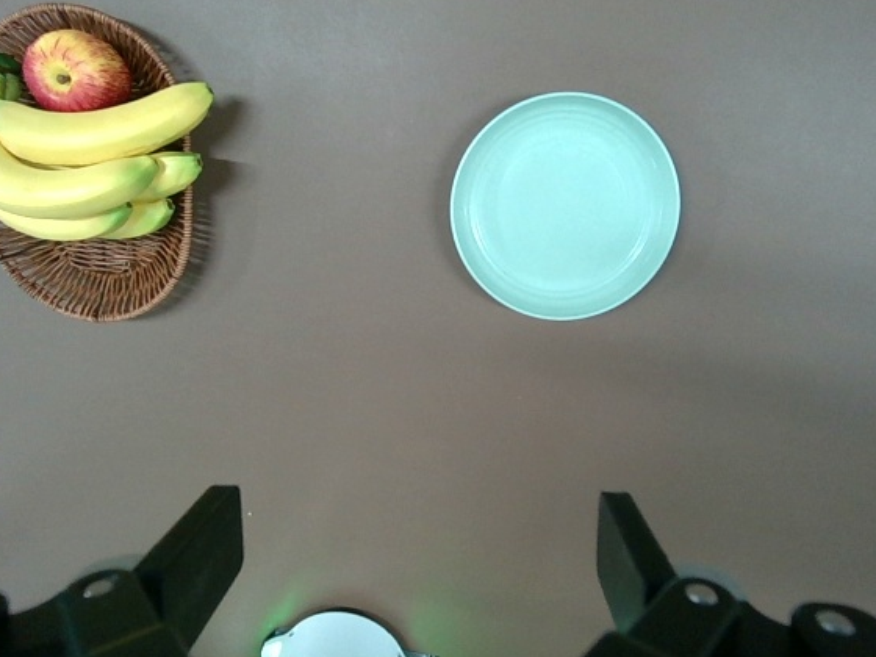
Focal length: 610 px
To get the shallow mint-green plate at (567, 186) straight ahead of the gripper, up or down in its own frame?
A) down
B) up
B) up
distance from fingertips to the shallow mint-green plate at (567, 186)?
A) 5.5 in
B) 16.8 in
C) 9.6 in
B) 16.8 in
